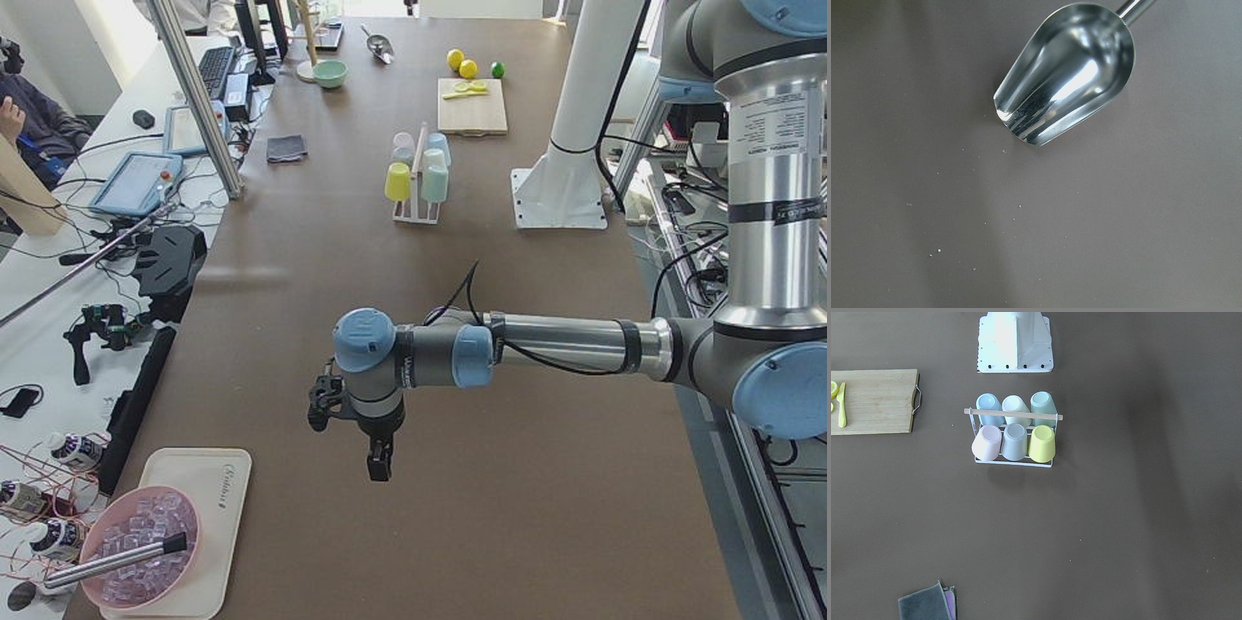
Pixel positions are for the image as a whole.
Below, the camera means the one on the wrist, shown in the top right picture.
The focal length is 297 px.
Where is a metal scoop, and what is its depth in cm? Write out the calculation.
Pixel: (1068, 71)
Edge pixels: (1034, 32), (1118, 92)
Apparent span = sqrt((1118 - 1034)^2 + (92 - 32)^2) = 103 px
Physical span ≈ 9.6 cm
Depth = focal length * physical span / apparent span = 297 * 9.6 / 103 = 27.7 cm
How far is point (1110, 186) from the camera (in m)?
0.322
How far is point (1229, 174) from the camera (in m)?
0.322
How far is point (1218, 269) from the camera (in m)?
0.331
